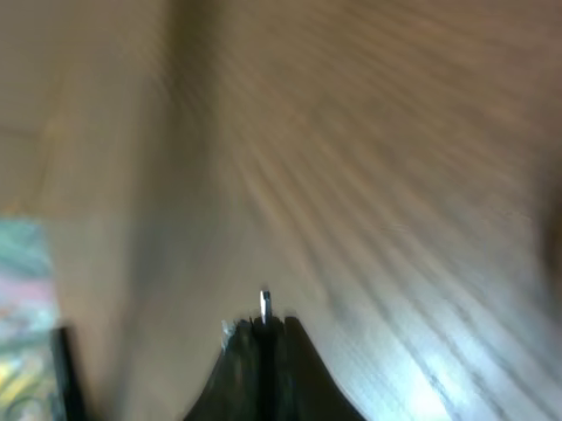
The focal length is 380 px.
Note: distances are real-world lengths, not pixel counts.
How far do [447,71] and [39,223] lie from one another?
2.709 ft

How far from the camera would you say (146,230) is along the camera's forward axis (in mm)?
348

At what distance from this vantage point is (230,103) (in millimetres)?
257

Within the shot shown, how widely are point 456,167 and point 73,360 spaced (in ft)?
1.806

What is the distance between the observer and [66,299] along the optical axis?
1.825ft

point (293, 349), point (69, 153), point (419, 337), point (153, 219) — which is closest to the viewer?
point (293, 349)

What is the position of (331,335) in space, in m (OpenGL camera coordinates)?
(0.024, -0.059, -0.183)

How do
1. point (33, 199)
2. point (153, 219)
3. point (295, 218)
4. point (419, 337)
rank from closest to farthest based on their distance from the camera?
point (419, 337) → point (295, 218) → point (153, 219) → point (33, 199)

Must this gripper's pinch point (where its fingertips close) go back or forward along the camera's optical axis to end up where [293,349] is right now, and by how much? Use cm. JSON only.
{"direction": "back", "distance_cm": 1.9}

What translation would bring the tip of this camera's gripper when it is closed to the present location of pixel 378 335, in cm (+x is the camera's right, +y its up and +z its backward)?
(4.8, -1.9, -7.0)

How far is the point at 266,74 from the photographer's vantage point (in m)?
0.229

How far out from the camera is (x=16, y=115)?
664 mm

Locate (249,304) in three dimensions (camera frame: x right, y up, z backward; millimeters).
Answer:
(-19, -57, -229)

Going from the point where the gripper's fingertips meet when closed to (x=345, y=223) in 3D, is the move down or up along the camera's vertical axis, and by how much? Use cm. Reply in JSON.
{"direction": "up", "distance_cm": 2.8}

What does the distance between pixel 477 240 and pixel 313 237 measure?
0.255ft

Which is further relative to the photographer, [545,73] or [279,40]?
[279,40]

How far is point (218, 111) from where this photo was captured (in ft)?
0.879

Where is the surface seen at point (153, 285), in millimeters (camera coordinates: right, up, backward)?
(-113, -67, -331)

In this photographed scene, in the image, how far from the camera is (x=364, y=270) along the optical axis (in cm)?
17.2

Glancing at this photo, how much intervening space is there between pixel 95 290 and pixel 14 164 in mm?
439

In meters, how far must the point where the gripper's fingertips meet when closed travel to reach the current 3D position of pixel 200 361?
0.195

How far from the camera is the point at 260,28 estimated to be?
0.237 metres

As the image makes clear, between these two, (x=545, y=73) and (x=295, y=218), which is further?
(x=295, y=218)

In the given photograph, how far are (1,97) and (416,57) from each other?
2.428 ft

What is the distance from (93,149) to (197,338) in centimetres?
34.1

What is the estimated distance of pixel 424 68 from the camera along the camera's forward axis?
15.6 cm

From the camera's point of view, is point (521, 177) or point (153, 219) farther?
point (153, 219)
